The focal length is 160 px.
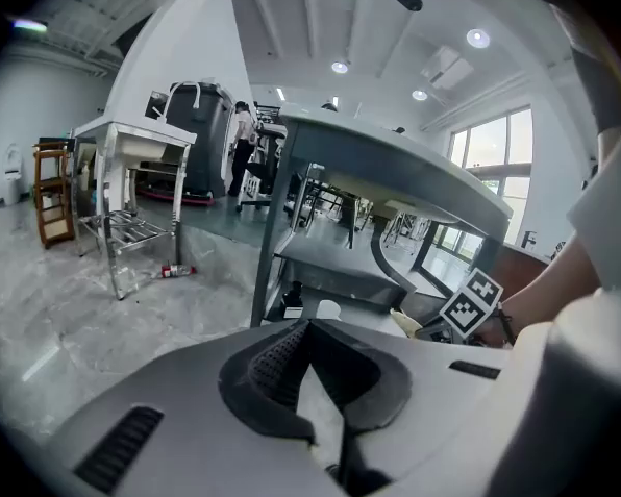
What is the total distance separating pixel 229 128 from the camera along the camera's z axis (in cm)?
120.5

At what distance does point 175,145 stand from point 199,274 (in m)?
0.758

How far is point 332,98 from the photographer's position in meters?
4.468

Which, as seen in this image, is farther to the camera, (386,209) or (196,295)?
(196,295)

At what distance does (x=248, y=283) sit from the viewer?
0.839 meters

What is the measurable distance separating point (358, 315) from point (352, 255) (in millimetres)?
290

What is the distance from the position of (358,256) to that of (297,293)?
0.299 m

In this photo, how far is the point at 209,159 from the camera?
1.044 metres

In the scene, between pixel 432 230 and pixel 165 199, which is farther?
pixel 165 199

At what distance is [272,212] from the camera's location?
32.6 centimetres

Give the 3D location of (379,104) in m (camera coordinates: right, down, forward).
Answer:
(2.644, -5.346, 4.338)

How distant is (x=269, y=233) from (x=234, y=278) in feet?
2.103

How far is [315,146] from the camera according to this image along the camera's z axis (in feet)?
0.914

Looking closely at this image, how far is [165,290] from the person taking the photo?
63.2 cm

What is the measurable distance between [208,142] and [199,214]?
0.595 metres

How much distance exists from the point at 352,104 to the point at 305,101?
1.816 metres

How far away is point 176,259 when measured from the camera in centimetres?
81.7

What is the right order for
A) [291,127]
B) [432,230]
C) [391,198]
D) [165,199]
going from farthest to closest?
[165,199] > [432,230] > [391,198] > [291,127]

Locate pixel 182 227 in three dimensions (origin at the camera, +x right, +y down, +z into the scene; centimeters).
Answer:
(-74.1, -11.6, 75.8)

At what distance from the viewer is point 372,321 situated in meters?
0.665

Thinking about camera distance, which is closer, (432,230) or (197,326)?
(197,326)

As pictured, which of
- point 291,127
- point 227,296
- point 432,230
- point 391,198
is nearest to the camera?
point 291,127

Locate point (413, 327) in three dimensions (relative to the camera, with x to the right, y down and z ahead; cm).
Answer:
(23.6, 18.4, 30.9)
